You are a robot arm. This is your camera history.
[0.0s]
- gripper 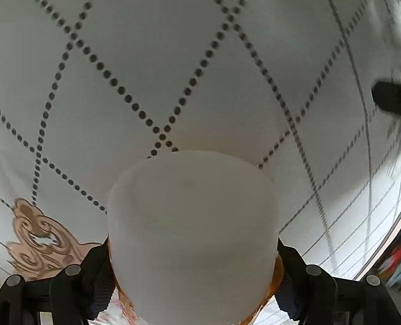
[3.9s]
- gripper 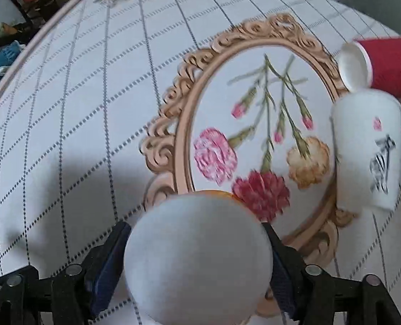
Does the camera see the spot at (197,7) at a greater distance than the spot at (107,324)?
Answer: yes
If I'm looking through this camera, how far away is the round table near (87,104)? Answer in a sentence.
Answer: The picture puts the round table near (87,104) at a depth of 25.6 cm.
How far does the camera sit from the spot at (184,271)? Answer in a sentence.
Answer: In this image, the depth of the spot at (184,271) is roughly 7.8 cm.
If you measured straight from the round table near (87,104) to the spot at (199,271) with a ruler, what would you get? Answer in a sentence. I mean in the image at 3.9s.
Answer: The spot at (199,271) lies at a distance from the round table near (87,104) of about 25.9 cm.
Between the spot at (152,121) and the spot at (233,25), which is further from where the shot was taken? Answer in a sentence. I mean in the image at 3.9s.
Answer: Checking the spot at (233,25) against the spot at (152,121), the farther from the camera turns out to be the spot at (233,25).
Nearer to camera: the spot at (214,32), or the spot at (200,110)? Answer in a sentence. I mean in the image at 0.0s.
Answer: Of the two, the spot at (214,32) and the spot at (200,110), the one nearest the camera is the spot at (214,32).
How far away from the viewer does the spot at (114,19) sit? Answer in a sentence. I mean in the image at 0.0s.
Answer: Looking through the camera, the spot at (114,19) is about 8.8 cm away.
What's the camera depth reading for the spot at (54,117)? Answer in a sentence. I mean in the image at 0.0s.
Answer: The spot at (54,117) appears at a camera distance of 10.2 cm.
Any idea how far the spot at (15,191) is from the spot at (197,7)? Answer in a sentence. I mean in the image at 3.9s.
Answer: The segment joining the spot at (15,191) and the spot at (197,7) has a length of 41.3 cm.
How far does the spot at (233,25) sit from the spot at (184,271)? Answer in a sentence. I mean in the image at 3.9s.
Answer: The distance from the spot at (184,271) to the spot at (233,25) is 34.1 cm.
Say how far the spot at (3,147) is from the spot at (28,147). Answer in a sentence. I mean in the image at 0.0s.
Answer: The estimated distance from the spot at (28,147) to the spot at (3,147) is 1.9 cm.
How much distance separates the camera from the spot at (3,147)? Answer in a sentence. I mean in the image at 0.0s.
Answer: The distance from the camera to the spot at (3,147) comes out to 9.7 cm.
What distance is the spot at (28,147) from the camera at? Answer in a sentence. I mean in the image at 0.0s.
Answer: The spot at (28,147) sits 10.4 cm from the camera.
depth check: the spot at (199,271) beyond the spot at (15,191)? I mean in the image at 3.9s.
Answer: no
